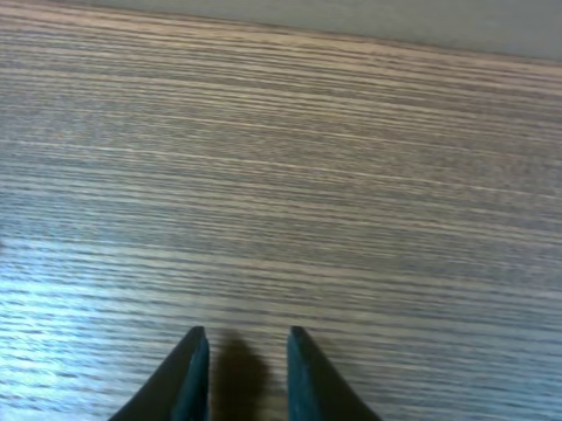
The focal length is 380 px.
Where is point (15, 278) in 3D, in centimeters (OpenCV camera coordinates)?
(-7.9, 2.1, 10.7)

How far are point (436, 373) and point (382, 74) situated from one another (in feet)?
0.353

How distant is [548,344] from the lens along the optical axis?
117mm

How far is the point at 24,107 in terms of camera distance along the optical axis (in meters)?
0.130

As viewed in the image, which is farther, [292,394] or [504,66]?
[504,66]

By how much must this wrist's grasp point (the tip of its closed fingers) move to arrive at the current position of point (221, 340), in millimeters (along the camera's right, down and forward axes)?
(-8, 3, 12)

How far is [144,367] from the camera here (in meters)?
0.102

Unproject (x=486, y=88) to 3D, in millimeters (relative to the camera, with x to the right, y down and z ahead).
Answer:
(79, -48, 153)

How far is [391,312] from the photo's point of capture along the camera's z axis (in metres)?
0.115

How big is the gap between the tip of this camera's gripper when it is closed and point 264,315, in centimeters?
1.7

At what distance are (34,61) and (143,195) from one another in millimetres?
74

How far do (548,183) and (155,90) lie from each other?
0.474ft

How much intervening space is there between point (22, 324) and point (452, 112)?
0.161 metres

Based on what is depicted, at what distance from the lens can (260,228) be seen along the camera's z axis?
0.121m

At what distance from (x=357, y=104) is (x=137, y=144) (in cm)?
8.1

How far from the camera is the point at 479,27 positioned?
0.146 meters

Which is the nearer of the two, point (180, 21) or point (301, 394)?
point (301, 394)

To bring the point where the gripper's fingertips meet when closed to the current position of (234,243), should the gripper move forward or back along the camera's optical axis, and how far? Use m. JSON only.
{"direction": "forward", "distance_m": 0.024}

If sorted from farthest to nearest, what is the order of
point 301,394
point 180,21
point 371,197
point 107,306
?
1. point 180,21
2. point 371,197
3. point 107,306
4. point 301,394

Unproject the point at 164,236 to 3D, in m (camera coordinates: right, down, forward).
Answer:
(-0.037, 0.008, 0.117)

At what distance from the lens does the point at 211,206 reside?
12.3 cm

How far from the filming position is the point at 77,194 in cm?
11.9

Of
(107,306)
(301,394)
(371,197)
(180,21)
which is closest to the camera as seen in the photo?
(301,394)

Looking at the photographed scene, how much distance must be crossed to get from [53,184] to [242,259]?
68 mm

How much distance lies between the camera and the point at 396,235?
12.5 centimetres

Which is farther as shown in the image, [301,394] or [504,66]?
[504,66]

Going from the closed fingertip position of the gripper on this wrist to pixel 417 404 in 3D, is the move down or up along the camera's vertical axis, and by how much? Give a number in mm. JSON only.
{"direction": "down", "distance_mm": 19}
